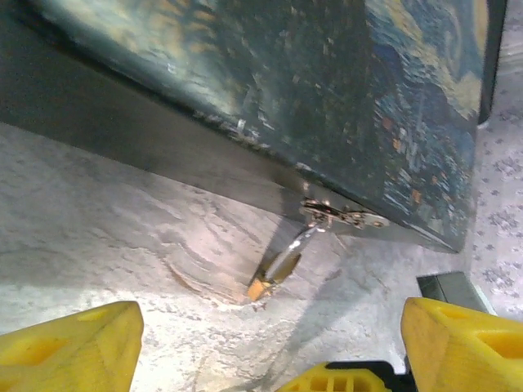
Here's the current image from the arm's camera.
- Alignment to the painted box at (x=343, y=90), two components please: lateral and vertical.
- 2.1 centimeters right / 5.9 centimeters up
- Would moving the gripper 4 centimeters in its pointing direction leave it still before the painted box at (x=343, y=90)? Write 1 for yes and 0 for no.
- 0
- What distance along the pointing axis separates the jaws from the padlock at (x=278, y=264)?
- 5.3 centimeters
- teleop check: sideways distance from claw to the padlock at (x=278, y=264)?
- 0.4 centimeters right
